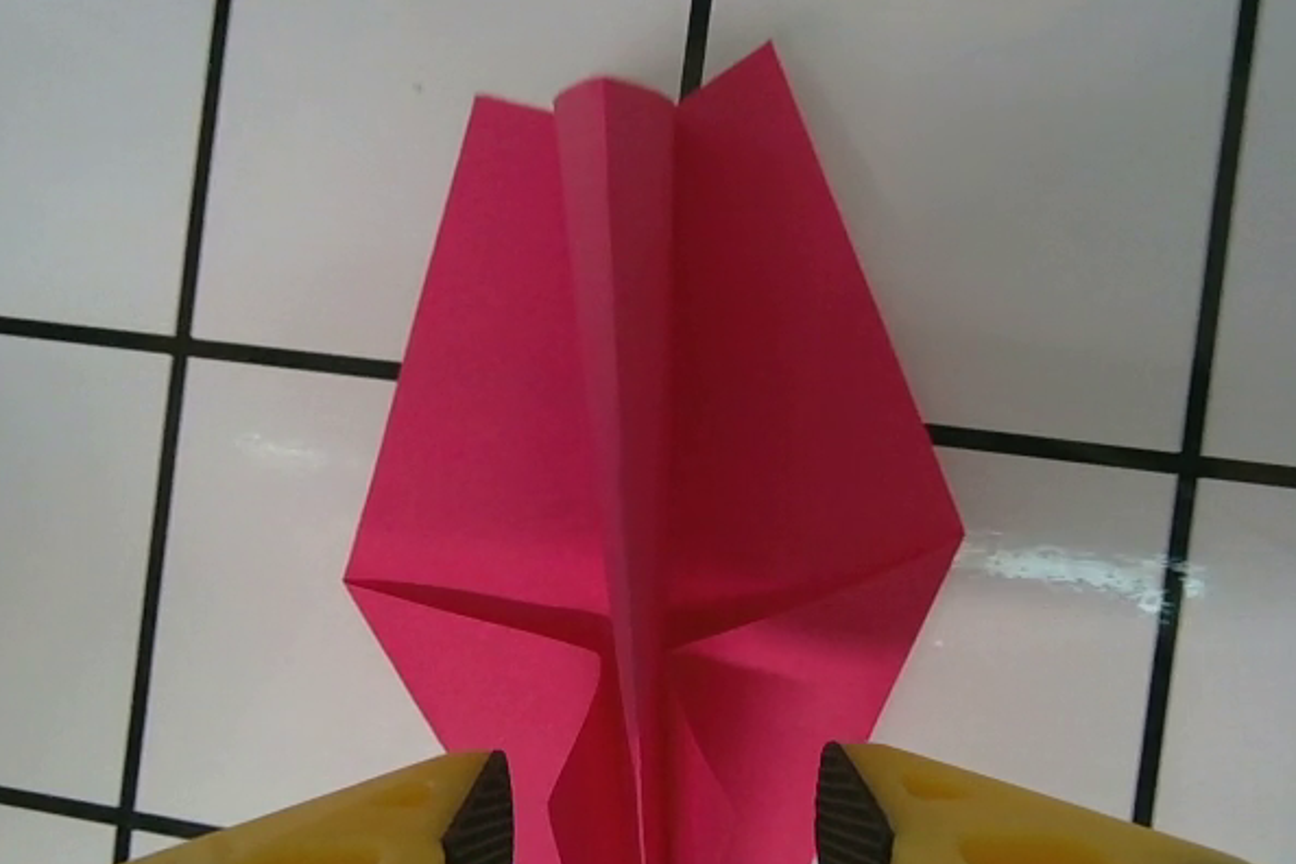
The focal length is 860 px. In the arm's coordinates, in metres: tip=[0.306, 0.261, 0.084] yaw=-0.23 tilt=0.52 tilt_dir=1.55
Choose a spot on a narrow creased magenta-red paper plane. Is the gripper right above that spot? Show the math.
Narrow creased magenta-red paper plane: pixel (657, 540)
Going straight down, the gripper lands at: (704, 681)
Error right in the image ≈ -0.008 m
Error up in the image ≈ 0.025 m
Image right, in the arm's axes = (cos(yaw), sin(yaw)) = (cos(-0.23), sin(-0.23)) = (0.974, -0.228)
Image up, in the arm's axes = (-sin(yaw), cos(yaw)) = (0.228, 0.974)
Move = error right × image right + error up × image up = -0.008 × (0.974, -0.228) + 0.025 × (0.228, 0.974) = (-0.002, 0.026) m
Goal = tip + move = (0.306, 0.261) + (-0.002, 0.026) = (0.304, 0.287) m
Length of the move = √((-0.002)² + 0.026²) = 0.026 m
Lined up (within 0.02 m)? 0.026 ≥ 0.02, so no
